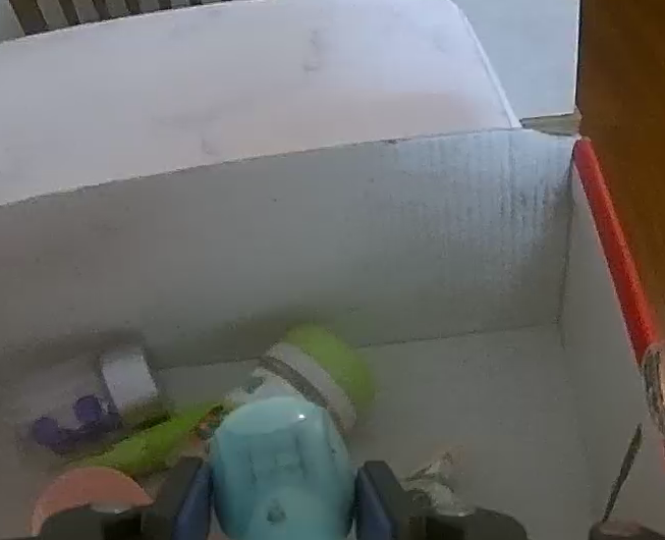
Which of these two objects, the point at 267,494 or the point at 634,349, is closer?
the point at 267,494

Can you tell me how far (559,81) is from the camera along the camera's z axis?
1435 millimetres

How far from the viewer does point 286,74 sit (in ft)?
1.675

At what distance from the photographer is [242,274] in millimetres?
314

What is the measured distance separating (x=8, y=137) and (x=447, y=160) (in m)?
0.376

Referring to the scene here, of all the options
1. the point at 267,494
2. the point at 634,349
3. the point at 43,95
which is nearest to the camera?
the point at 267,494

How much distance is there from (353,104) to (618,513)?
0.312m

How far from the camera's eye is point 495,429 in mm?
311

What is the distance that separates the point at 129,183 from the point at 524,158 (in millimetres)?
148

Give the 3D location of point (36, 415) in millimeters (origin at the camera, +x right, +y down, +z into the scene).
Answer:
(-141, 69, 339)

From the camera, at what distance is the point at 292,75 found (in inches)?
19.99

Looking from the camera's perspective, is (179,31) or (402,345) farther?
(179,31)

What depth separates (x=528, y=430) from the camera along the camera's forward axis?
308 millimetres

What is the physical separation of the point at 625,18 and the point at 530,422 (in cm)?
185.7

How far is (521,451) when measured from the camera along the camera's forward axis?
0.303 m

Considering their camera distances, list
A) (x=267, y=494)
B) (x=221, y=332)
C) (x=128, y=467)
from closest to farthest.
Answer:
(x=267, y=494) < (x=128, y=467) < (x=221, y=332)

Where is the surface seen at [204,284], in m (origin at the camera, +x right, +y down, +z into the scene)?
(-0.054, 0.006, 0.317)

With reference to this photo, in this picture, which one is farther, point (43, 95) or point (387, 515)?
point (43, 95)

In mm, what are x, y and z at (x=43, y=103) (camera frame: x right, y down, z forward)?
(-219, -129, 541)

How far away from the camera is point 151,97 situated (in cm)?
51.9

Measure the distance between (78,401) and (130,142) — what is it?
216mm

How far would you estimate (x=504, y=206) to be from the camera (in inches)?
11.44

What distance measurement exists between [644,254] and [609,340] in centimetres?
119.6
